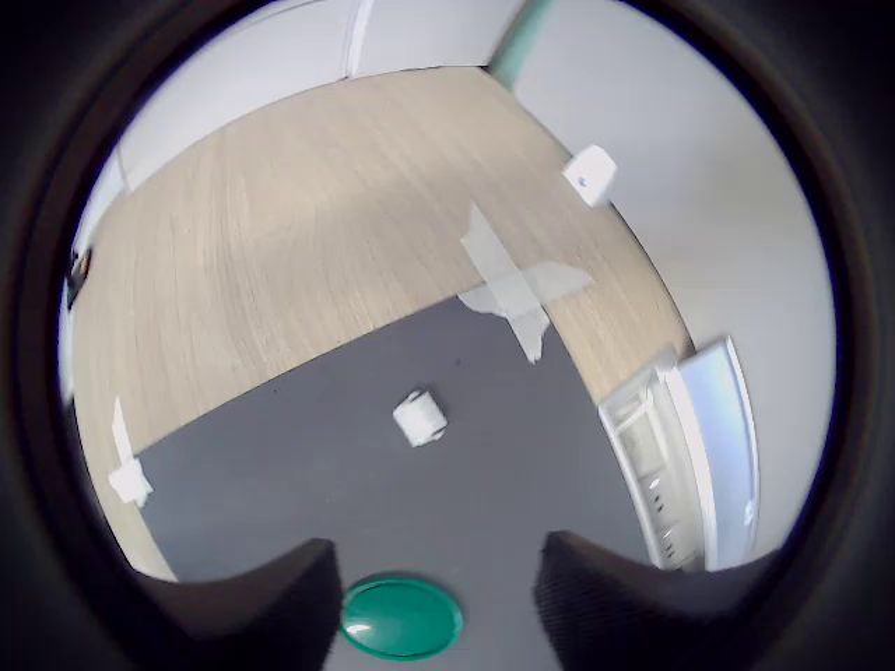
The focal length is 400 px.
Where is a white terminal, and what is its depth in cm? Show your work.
Pixel: (421, 415)
Endpoints: (406, 397), (433, 440)
Size in the image = √((433 - 406)² + (440 - 397)²) = 51 px
Physical size ≈ 3.1 cm
Distance from the camera = focal length · physical size / size in the image = 400 · 3.1 / 51 = 24.3 cm
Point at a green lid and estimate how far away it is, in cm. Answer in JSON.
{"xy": [402, 618], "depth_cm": 19.7}
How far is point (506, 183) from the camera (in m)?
0.326
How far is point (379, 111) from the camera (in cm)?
33.2
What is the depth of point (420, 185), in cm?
30.6
